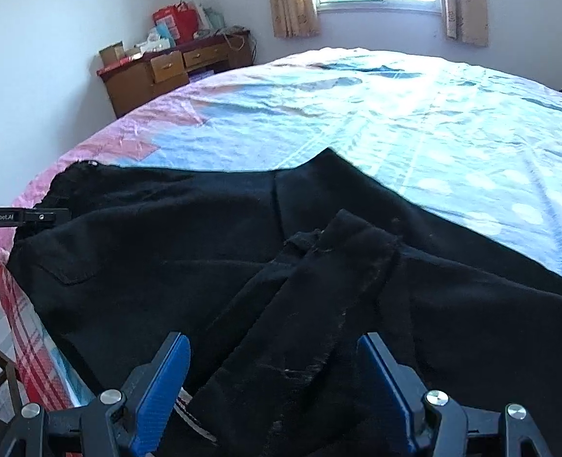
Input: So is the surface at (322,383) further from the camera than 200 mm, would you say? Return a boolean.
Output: False
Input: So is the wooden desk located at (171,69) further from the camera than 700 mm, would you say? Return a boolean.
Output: True
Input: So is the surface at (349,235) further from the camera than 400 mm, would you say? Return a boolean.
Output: False
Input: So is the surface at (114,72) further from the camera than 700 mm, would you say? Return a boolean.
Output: True
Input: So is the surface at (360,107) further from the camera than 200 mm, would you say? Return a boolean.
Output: True
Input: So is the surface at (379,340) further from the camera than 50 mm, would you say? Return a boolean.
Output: True
